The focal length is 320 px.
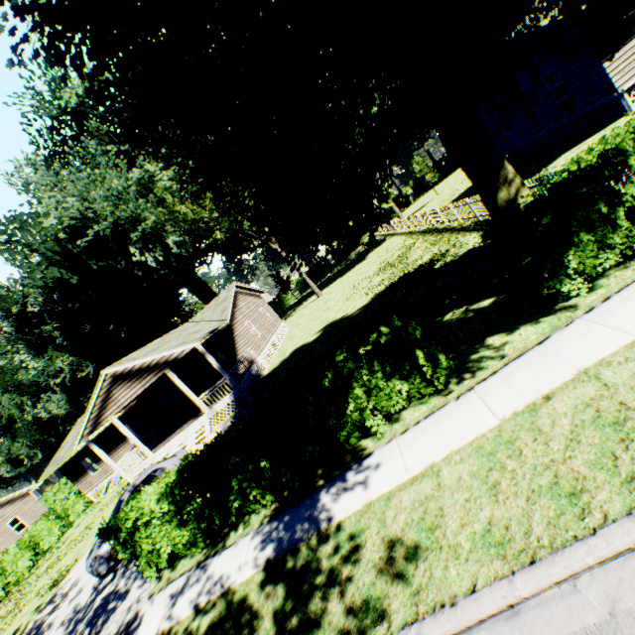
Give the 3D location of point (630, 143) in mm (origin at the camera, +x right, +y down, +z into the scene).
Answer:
(5446, -3029, 5523)

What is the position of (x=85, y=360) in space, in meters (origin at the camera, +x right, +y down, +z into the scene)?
(-27.96, 5.21, 38.31)

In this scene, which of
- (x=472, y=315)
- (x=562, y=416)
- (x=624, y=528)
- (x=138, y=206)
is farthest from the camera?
(x=138, y=206)

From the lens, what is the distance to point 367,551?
475 cm

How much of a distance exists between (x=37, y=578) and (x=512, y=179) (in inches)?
1199

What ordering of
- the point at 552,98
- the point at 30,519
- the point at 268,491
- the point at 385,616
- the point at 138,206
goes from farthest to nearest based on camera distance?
the point at 30,519
the point at 138,206
the point at 552,98
the point at 268,491
the point at 385,616

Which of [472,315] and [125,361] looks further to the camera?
[125,361]

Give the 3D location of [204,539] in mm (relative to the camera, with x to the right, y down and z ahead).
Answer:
(-3104, 6111, 8750)

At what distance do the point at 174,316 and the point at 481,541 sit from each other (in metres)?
51.8

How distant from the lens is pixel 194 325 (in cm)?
2419

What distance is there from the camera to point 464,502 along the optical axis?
4320 millimetres

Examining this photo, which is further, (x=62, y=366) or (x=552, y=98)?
(x=62, y=366)

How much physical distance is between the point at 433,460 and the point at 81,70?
1000 centimetres

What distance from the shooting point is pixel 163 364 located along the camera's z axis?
18172mm

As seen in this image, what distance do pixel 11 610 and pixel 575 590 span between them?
26834 millimetres

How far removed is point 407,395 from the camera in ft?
22.9

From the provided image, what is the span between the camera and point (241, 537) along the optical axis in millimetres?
7395

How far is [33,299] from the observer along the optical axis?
122ft

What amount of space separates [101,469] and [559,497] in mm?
32533

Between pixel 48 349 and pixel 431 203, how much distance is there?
4892cm

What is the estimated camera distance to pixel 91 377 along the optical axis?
123 ft

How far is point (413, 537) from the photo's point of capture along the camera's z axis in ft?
14.5

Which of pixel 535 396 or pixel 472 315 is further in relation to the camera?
pixel 472 315
